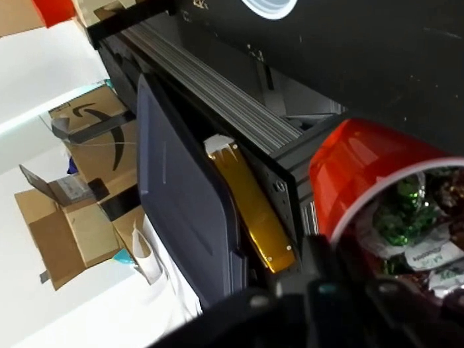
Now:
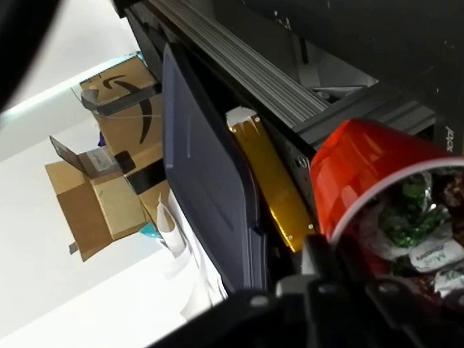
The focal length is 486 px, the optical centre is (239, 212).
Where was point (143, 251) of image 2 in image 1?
[117, 277]
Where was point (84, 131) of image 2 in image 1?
[53, 160]
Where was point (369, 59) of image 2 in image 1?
[340, 90]
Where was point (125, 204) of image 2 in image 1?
[98, 230]
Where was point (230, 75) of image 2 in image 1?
[206, 104]
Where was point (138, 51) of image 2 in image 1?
[106, 80]
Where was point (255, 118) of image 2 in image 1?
[233, 145]
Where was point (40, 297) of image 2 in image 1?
[7, 329]
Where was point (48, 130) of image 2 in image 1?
[17, 158]
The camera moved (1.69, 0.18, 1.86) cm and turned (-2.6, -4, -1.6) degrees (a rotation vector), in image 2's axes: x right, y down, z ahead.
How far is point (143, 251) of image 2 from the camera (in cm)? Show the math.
Match in image 1: (117, 277)
Lens distortion: small
Corrected for the turn = (117, 277) rotated by (2.6, 4, 1.6) degrees = (152, 251)
Parallax in x = 152 − 143 = 9 px, too small to triangulate
Depth ≈ 174.1 cm
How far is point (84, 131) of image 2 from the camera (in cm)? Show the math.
Match in image 1: (53, 160)
Lens distortion: small
Corrected for the turn = (53, 160) rotated by (2.6, 4, 1.6) degrees = (92, 134)
Parallax in x = 92 − 84 = 8 px, too small to triangulate
Depth ≈ 141.9 cm
